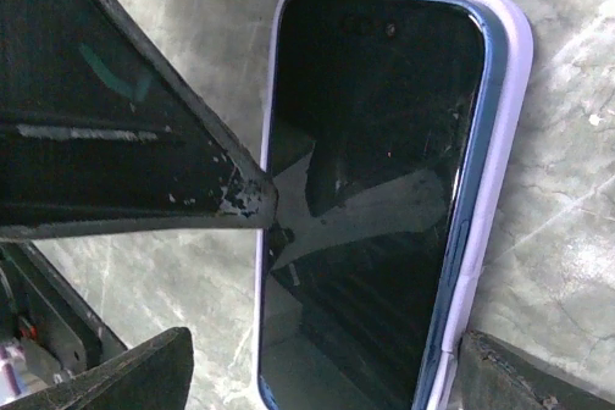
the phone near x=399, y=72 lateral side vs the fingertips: right
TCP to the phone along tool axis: 3.4 centimeters
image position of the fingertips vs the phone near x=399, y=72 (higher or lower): lower
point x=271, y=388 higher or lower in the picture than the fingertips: lower
